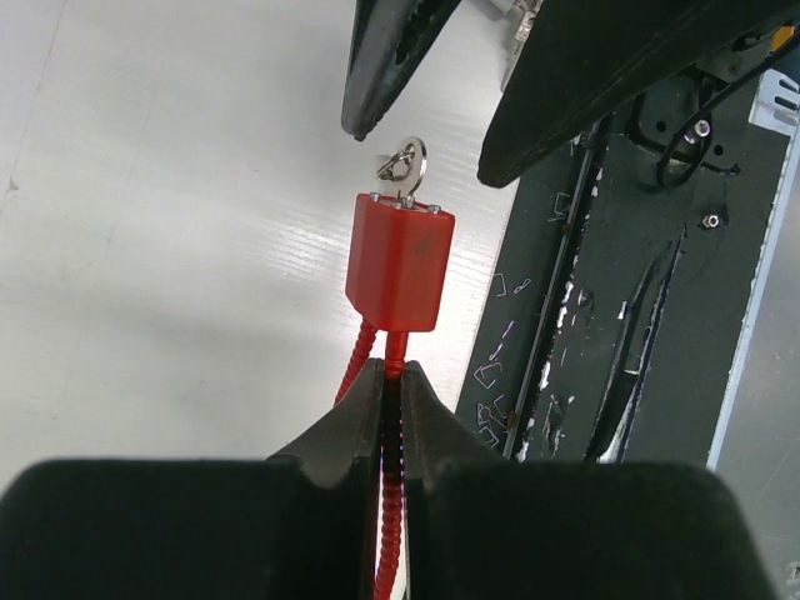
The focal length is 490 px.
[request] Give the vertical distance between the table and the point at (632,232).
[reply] It's 0.0 cm up.
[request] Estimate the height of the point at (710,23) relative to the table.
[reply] It's 17.5 cm up.
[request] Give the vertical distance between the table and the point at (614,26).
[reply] It's 16.2 cm up.
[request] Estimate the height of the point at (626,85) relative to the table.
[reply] It's 16.2 cm up.
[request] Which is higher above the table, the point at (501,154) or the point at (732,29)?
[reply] It's the point at (732,29).
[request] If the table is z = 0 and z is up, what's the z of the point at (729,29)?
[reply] It's 17.5 cm up.
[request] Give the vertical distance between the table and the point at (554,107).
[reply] It's 14.8 cm up.
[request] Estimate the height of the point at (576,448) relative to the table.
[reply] It's 0.0 cm up.
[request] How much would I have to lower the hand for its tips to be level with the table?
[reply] The tips are 10.8 cm up.
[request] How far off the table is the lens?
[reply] The camera is at 25.4 cm.
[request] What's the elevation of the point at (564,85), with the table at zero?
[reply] Its height is 15.0 cm.
